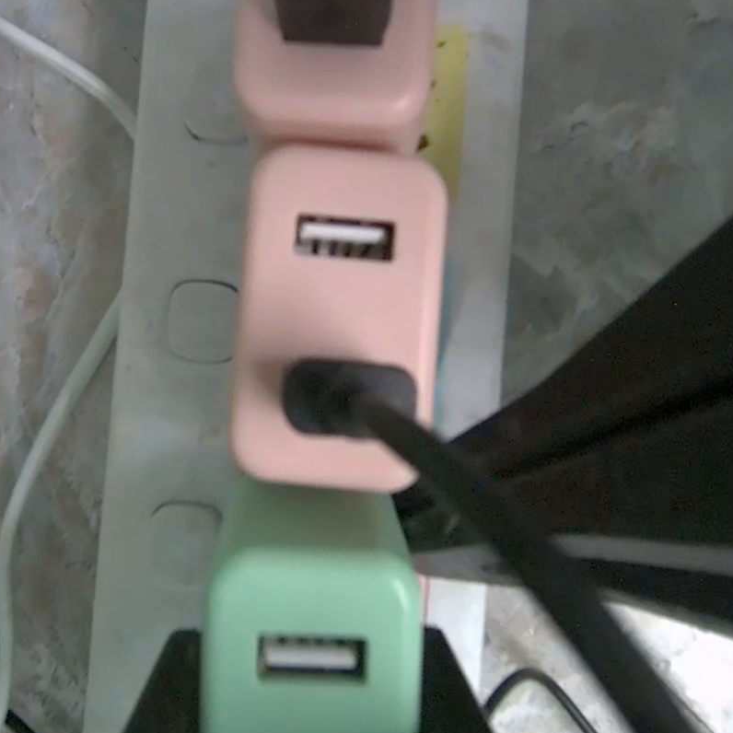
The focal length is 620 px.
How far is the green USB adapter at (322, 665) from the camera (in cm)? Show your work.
Real size ≈ 2.3 cm
Edges: (200, 664), (421, 667)
Size in pixels = sqrt((421 - 200)^2 + (667 - 664)^2) = 221 px
Distance = focal length * real size / size in pixels = 620 * 2.3 / 221 = 6.5 cm
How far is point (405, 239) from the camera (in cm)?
7.1
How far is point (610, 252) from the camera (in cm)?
14.8
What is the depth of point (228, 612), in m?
0.064
